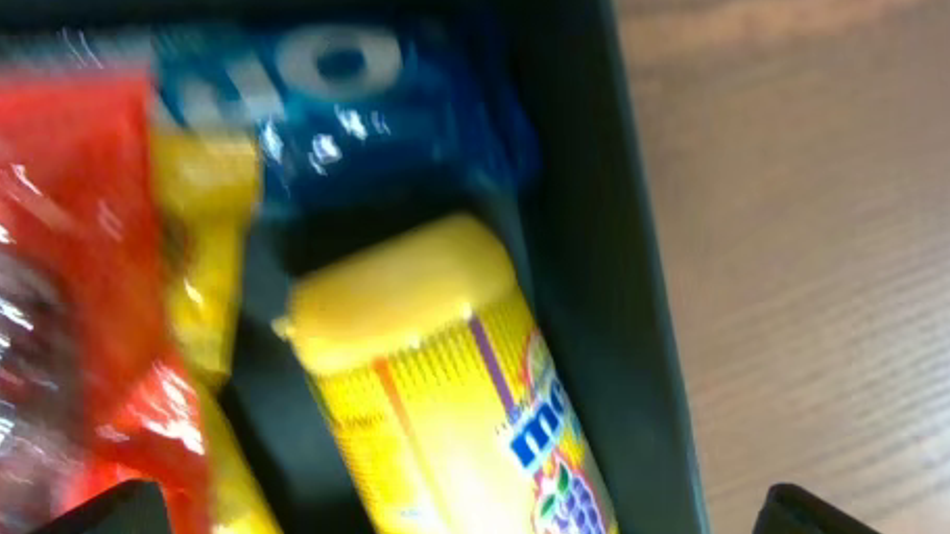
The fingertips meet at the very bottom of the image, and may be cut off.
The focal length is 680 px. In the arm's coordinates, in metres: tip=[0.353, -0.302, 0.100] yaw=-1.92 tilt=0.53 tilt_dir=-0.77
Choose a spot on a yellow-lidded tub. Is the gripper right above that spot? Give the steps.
Yellow-lidded tub: at (412, 330)
Where the gripper would land: (398, 443)
Gap right in the picture ≈ 0.002 m
Gap up in the picture ≈ 0.024 m
Picture right, in the arm's axes = (cos(yaw), sin(yaw)) = (cos(-1.92), sin(-1.92)) = (-0.342, -0.940)
Picture up, in the arm's axes = (-sin(yaw), cos(yaw)) = (0.940, -0.342)
Move = gap right × picture right + gap up × picture up = 0.002 × (-0.342, -0.940) + 0.024 × (0.940, -0.342) = (0.022, -0.010) m
Target = tip + move = (0.353, -0.302) + (0.022, -0.010) = (0.375, -0.312) m
Length of the move = √(0.022² + (-0.010)²) = 0.024 m
Lined up (within 0.02 m)? 0.024 ≥ 0.02, so no
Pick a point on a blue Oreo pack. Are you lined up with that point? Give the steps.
Blue Oreo pack: at (374, 101)
Where the gripper would land: (398, 443)
Gap right in the picture ≈ -0.005 m
Gap up in the picture ≈ 0.076 m
Picture right, in the arm's axes = (cos(yaw), sin(yaw)) = (cos(-1.92), sin(-1.92)) = (-0.342, -0.940)
Picture up, in the arm's axes = (-sin(yaw), cos(yaw)) = (0.940, -0.342)
Move = gap right × picture right + gap up × picture up = -0.005 × (-0.342, -0.940) + 0.076 × (0.940, -0.342) = (0.073, -0.021) m
Target = tip + move = (0.353, -0.302) + (0.073, -0.021) = (0.426, -0.323) m
Length of the move = √(0.073² + (-0.021)²) = 0.076 m
Lined up (within 0.02 m)? 0.076 ≥ 0.02, so no
